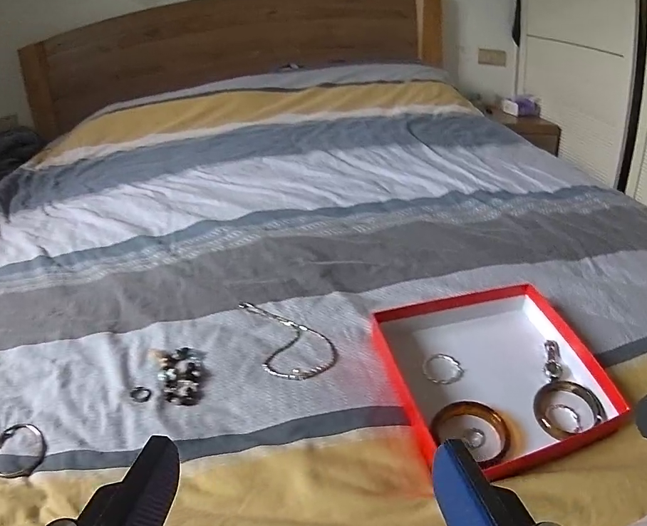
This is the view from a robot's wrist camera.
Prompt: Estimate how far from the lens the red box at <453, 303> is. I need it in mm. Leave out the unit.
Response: 476

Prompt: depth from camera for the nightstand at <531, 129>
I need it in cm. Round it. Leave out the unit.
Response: 180

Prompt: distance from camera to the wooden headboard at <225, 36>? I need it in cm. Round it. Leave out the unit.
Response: 165

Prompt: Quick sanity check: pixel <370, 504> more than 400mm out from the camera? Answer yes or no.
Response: No

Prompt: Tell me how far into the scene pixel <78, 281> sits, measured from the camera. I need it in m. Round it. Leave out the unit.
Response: 0.62

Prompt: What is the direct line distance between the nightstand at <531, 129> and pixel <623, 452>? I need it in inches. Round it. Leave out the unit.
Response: 72

